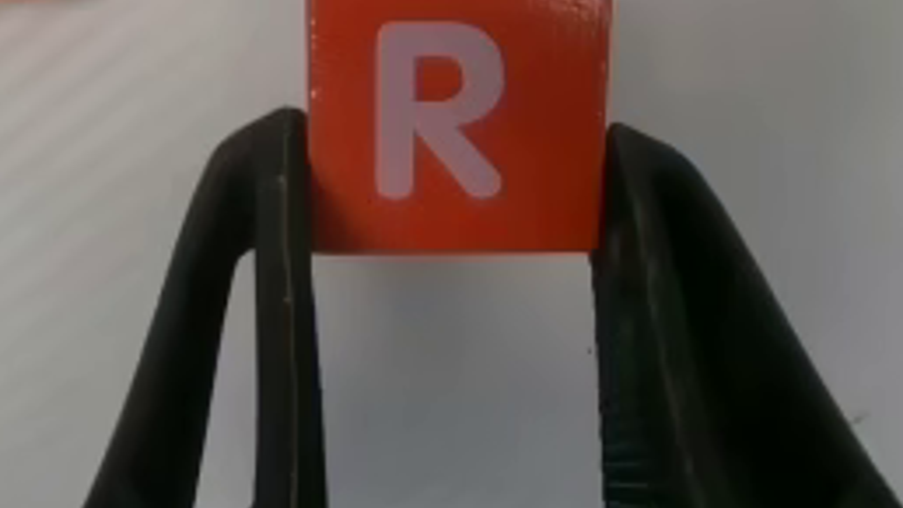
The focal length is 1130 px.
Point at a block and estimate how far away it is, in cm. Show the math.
Pixel: (456, 47)
Endpoints: (309, 106), (603, 106)
Size in pixels = 603 − 309 = 294 px
True size ≈ 2.9 cm
Depth = focal length × true size / size in pixels = 1130 × 2.9 / 294 = 11.1 cm
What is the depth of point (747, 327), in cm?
9.5
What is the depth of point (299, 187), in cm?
11.0
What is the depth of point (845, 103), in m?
0.16
